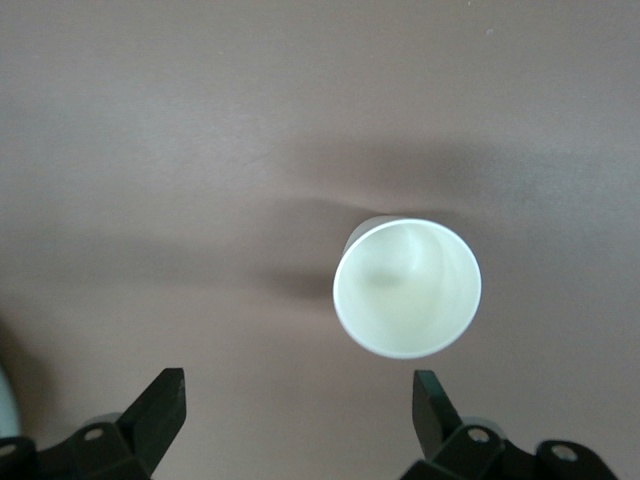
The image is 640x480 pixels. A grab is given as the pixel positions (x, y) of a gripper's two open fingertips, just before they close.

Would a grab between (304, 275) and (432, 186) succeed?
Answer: No

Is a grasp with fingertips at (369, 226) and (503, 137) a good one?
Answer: No

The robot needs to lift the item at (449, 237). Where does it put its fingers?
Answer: [[331, 310], [457, 223]]

